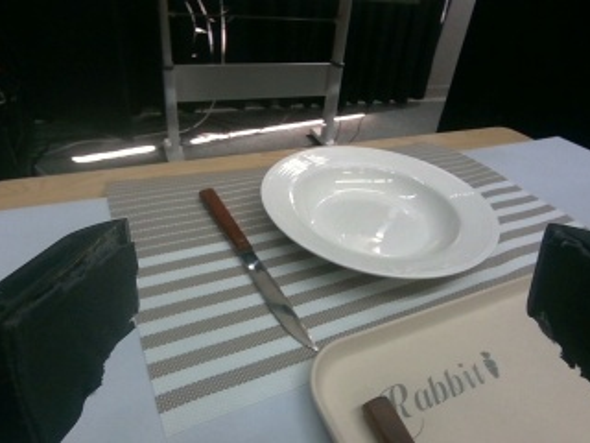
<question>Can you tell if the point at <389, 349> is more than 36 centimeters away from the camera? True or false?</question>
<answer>false</answer>
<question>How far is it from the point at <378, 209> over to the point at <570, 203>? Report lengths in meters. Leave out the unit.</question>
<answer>0.249</answer>
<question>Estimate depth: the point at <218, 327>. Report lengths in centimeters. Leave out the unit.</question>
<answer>27.2</answer>
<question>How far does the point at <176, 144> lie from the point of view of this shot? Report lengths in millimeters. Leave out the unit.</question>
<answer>1736</answer>
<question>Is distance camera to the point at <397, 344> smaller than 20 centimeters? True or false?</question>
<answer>false</answer>
